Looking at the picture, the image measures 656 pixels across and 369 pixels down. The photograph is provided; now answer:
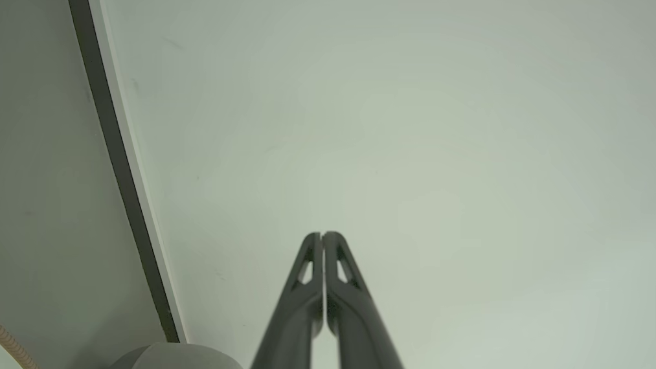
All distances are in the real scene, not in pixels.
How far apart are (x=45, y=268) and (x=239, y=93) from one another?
49.6 centimetres

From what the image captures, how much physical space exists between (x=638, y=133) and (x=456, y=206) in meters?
0.405

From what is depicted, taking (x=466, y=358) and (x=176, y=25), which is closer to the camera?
(x=176, y=25)

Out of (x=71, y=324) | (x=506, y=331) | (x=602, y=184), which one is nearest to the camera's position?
(x=71, y=324)

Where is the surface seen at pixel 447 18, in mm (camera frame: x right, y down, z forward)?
(222, -308, 617)

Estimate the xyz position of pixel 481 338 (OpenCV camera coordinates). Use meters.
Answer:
(0.469, 0.468, 0.919)

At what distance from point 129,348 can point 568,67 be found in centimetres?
120.4

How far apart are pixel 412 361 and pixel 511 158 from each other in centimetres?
68.7

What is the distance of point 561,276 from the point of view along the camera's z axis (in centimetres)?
82.9

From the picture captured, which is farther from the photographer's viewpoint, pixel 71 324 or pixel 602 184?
pixel 602 184

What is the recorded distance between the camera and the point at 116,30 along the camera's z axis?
619 millimetres

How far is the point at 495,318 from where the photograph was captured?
2.918 ft

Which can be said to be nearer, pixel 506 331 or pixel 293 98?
pixel 293 98

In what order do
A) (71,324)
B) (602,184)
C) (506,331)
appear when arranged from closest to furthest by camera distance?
1. (71,324)
2. (602,184)
3. (506,331)

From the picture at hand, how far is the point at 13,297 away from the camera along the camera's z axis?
46.0cm

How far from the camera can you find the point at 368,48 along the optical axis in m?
0.637

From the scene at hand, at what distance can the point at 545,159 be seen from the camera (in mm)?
715

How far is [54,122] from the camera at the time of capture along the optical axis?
0.563 m

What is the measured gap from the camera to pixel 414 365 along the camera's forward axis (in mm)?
967

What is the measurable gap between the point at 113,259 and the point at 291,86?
0.584 metres

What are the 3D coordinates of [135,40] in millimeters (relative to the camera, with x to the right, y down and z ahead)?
(-381, -286, 626)

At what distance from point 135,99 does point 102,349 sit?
574mm

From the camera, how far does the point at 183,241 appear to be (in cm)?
80.4
